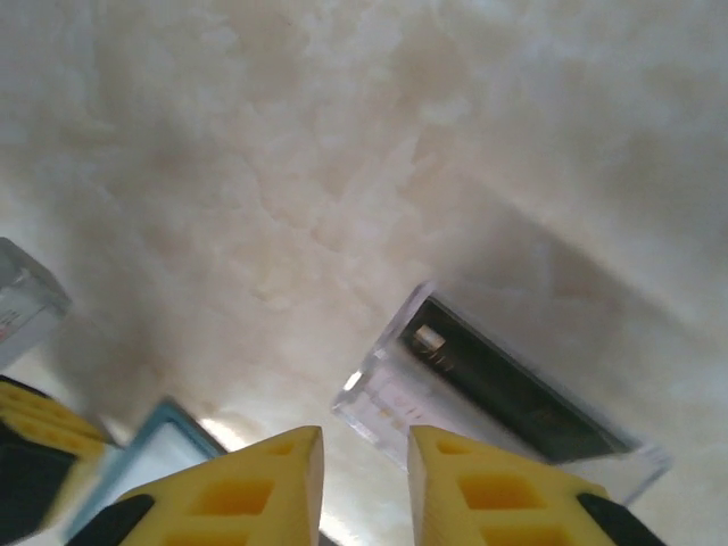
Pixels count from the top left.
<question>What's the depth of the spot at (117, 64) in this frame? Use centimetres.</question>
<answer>about 26.1 cm</answer>
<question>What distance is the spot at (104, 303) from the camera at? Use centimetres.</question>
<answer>about 25.8 cm</answer>
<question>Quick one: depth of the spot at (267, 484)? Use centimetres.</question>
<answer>about 6.9 cm</answer>
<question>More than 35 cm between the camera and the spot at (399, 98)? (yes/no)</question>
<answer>no</answer>
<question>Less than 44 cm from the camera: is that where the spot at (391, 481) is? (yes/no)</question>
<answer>yes</answer>
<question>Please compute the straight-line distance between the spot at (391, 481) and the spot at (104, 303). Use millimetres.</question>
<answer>about 190 mm</answer>
